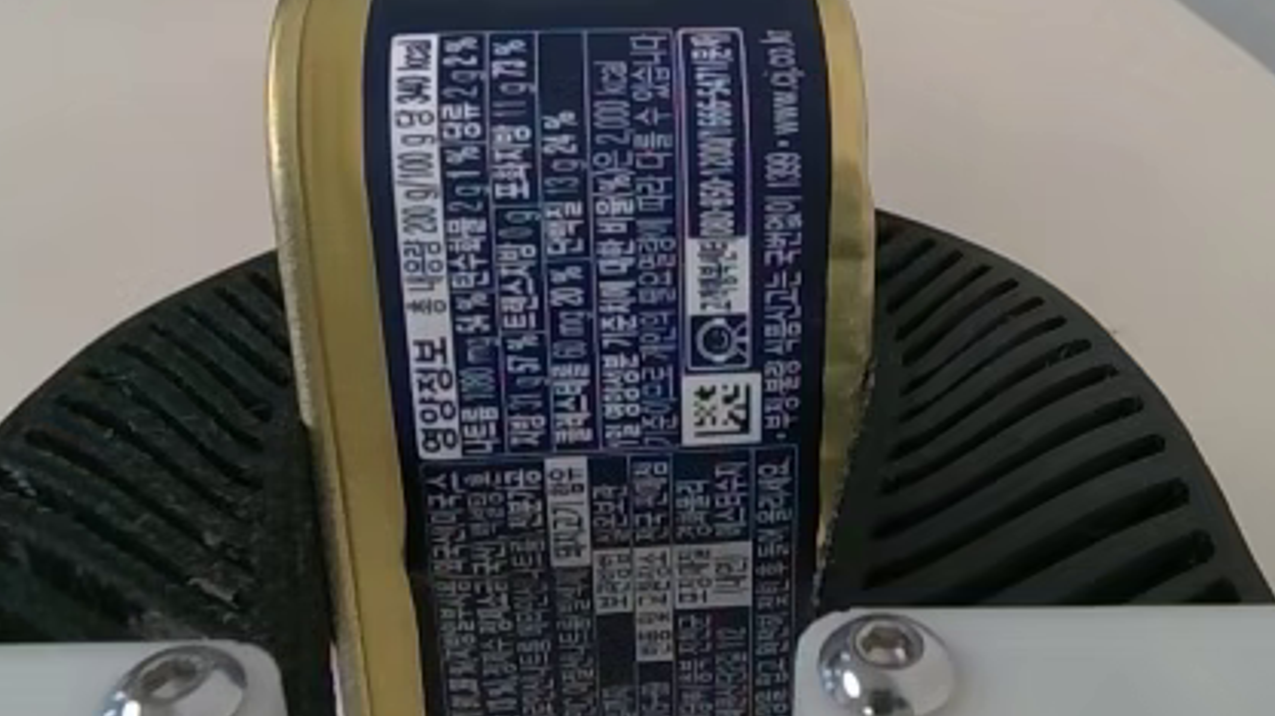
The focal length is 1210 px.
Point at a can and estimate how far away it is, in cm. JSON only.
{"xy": [616, 408], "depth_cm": 9.5}
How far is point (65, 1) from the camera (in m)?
0.451
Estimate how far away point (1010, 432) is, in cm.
8.8
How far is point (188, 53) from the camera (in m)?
0.419
